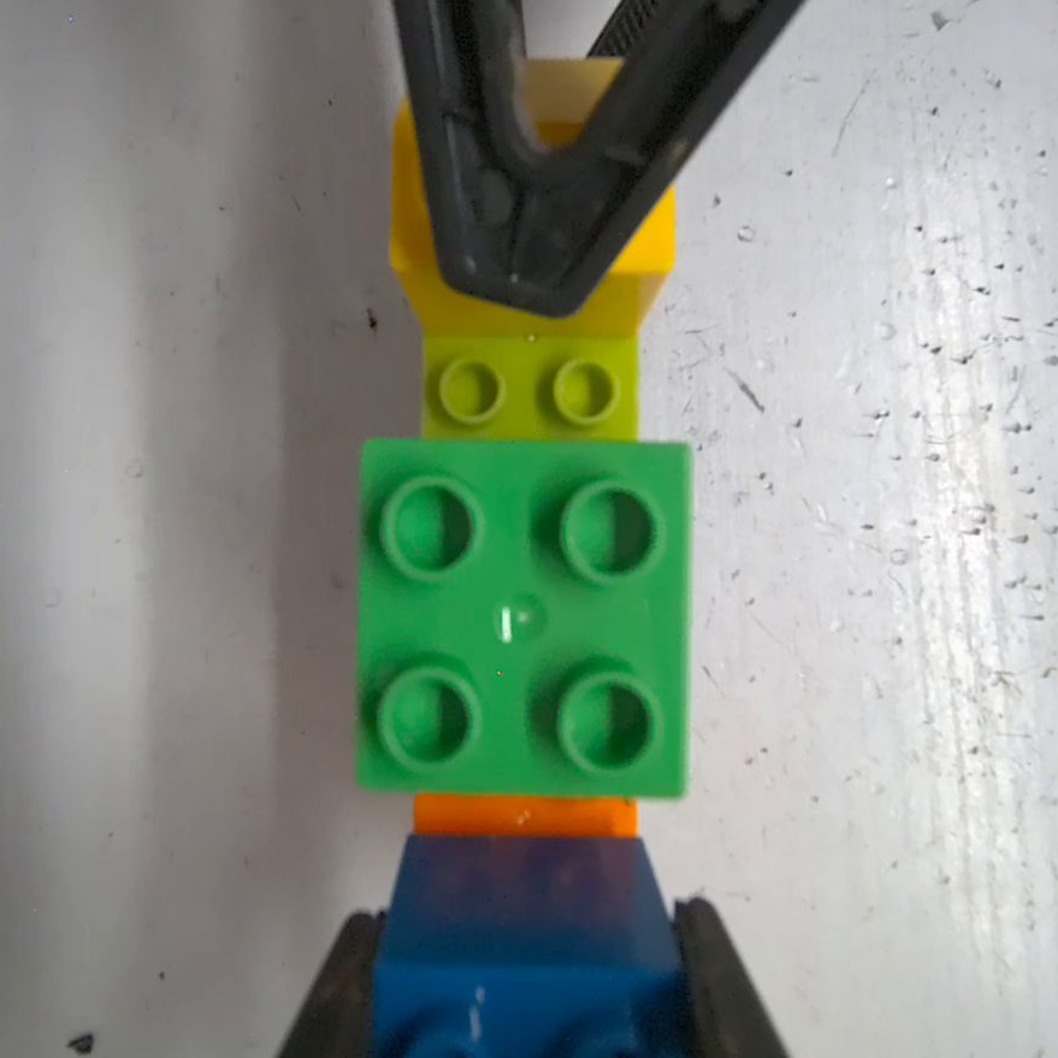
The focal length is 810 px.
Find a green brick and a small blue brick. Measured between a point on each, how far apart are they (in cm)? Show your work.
Green brick: at (516, 386), depth ≈ 10.0 cm
Small blue brick: at (532, 1003), depth ≈ 7.1 cm
Offset in the image plane ≈ 5.4 cm
Depth offset = 10.0 - 7.1 = 2.9 cm
Straight-line distance = √(offset in the image plane² + depth offset²) = √(5.4² + 2.9²) = 6.1 cm
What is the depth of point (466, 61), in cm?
7.8
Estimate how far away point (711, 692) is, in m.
0.171
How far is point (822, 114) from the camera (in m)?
0.176
